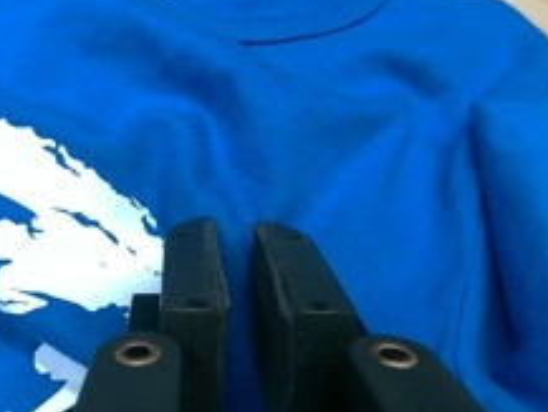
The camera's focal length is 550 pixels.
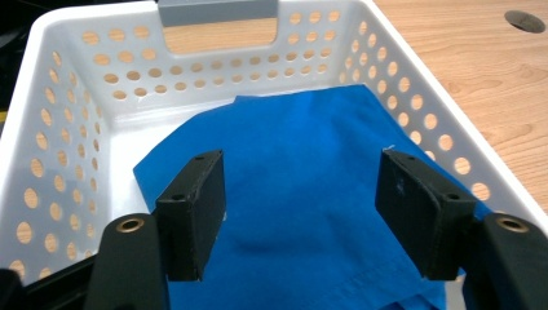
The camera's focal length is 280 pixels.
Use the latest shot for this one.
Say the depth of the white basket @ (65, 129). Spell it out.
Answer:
one hundred fifty-four millimetres
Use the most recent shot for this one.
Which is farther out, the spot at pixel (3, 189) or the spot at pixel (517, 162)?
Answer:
the spot at pixel (517, 162)
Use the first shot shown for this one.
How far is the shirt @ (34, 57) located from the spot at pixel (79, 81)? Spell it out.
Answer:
thirteen millimetres
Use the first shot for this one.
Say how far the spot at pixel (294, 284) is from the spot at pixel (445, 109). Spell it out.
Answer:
eighty-one millimetres
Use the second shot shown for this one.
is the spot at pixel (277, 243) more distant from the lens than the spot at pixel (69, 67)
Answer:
no
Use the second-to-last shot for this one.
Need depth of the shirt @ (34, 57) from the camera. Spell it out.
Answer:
one hundred twenty millimetres
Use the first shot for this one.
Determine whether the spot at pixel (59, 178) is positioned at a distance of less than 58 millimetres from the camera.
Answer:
no
